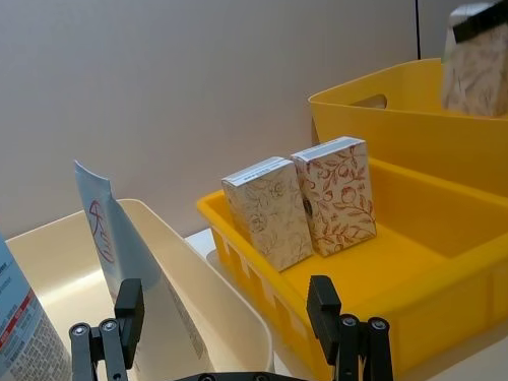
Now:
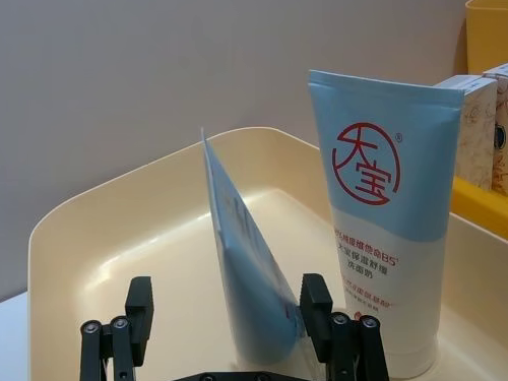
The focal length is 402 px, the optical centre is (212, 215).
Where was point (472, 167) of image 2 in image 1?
[289, 232]
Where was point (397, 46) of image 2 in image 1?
[257, 130]
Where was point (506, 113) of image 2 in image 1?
[307, 188]
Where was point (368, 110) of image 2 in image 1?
[91, 191]
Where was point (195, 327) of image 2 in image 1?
hidden
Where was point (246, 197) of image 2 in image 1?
hidden
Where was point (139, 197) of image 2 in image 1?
[20, 261]
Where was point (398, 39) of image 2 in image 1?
[257, 124]
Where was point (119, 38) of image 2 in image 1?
out of view
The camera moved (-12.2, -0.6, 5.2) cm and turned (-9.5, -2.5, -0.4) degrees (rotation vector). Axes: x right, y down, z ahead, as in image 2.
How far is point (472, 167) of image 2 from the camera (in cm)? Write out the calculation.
Match in image 1: (289, 232)
Lens distortion: small
With the camera's turn undone = (289, 232) rotated by (9.5, 2.5, 0.4) degrees = (308, 166)
Disparity in x = 308 - 472 = -164 px
Pixels from centre = 308 - 212 = 96 px
Depth = (focal length * move right - pixels from centre * move ahead) / disparity = (402 * (-12.2) - 96 * 5.2) / (-164) = (-4904.4 - 499.2) / (-164) = -5403.6 / (-164) = 32.9 cm
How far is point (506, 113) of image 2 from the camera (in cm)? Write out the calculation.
Match in image 1: (307, 188)
Lens distortion: small
With the camera's turn undone = (307, 188) rotated by (9.5, 2.5, 0.4) degrees = (329, 120)
Disparity in x = 329 - 506 = -177 px
Pixels from centre = 329 - 212 = 117 px
Depth = (focal length * move right - pixels from centre * move ahead) / disparity = (402 * (-12.2) - 117 * 5.2) / (-177) = (-4904.4 - 608.4) / (-177) = -5512.8 / (-177) = 31.1 cm
